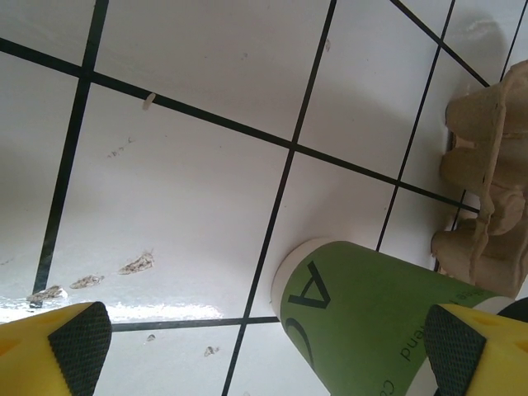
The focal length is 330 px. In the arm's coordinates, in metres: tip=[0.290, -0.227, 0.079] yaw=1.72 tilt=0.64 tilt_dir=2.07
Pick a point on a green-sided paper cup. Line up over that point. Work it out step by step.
Green-sided paper cup: at (352, 304)
Where the gripper would land: (178, 242)
Gap right in the picture: about 0.051 m
Gap up in the picture: about -0.021 m
Picture right, in the arm's axes = (cos(yaw), sin(yaw)) = (cos(1.72), sin(1.72)) = (-0.149, 0.989)
Picture up, in the arm's axes = (-sin(yaw), cos(yaw)) = (-0.989, -0.149)
Move = gap right * picture right + gap up * picture up = 0.051 * (-0.149, 0.989) + (-0.021) * (-0.989, -0.149) = (0.013, 0.054) m
Goal = tip + move = (0.290, -0.227) + (0.013, 0.054) = (0.303, -0.173) m
Distance to move = sqrt(0.013^2 + 0.054^2) = 0.056 m
Already lined up (within 0.02 m)? 0.056 >= 0.02, so no
